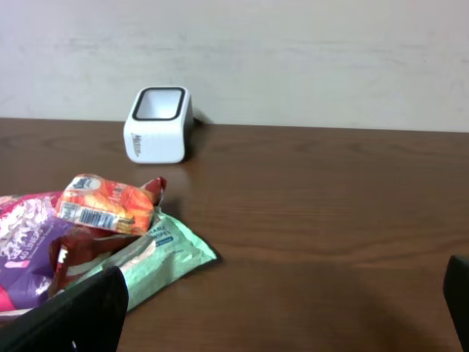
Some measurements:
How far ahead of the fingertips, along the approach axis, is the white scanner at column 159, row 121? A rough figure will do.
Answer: 37 cm.
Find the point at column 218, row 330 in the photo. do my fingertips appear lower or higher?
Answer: Higher.
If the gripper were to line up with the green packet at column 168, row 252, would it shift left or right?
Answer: Left.
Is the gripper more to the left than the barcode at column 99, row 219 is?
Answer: No.
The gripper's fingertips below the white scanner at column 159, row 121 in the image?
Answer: Yes.
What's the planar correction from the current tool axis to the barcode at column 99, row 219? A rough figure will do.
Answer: 15 cm left; 7 cm down.
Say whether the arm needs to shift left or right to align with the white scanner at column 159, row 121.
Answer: Left.
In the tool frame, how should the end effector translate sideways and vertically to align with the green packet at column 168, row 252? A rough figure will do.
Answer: 10 cm left; 10 cm down.
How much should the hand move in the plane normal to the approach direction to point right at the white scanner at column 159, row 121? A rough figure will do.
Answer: 17 cm left; 5 cm down.
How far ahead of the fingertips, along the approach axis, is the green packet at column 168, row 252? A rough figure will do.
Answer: 15 cm.
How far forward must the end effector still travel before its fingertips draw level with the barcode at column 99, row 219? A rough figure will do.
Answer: 15 cm.
